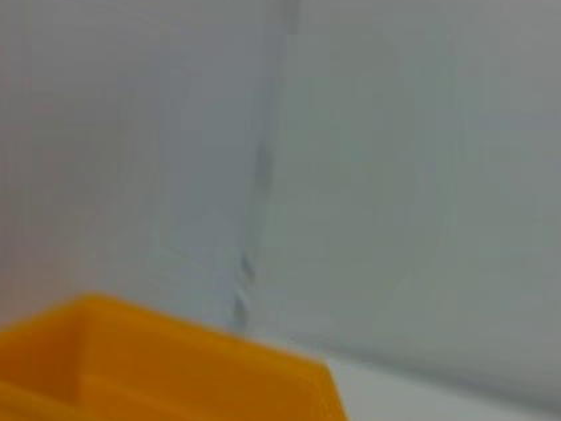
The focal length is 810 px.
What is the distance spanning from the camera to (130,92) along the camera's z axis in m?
0.555

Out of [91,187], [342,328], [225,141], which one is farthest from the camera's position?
[342,328]

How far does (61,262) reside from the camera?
0.535 meters

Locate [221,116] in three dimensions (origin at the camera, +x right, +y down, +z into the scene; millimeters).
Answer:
(-51, -81, 699)

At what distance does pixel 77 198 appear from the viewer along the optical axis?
532 millimetres

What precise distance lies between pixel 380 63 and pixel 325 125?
0.083 m

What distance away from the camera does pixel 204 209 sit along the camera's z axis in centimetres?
71.9

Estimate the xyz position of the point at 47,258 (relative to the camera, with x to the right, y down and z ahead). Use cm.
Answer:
(-14.9, 3.1, 51.8)

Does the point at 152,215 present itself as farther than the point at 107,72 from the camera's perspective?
Yes

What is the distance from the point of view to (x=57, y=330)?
53.2cm

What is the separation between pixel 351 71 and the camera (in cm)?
78.1

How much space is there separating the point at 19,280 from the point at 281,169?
0.380m

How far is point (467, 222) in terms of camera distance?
0.773m

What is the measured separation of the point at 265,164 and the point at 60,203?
1.105ft

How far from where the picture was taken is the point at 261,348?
0.520 meters

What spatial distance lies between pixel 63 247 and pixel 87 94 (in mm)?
102

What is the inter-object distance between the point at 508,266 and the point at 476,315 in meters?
0.059

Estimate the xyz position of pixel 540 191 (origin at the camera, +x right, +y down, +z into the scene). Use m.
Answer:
(0.237, -0.017, 0.744)

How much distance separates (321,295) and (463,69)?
27.0cm

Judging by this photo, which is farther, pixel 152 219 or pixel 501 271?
pixel 501 271

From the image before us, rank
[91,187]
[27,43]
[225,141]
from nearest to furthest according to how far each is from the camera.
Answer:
1. [27,43]
2. [91,187]
3. [225,141]

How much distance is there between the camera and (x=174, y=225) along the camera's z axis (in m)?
0.674
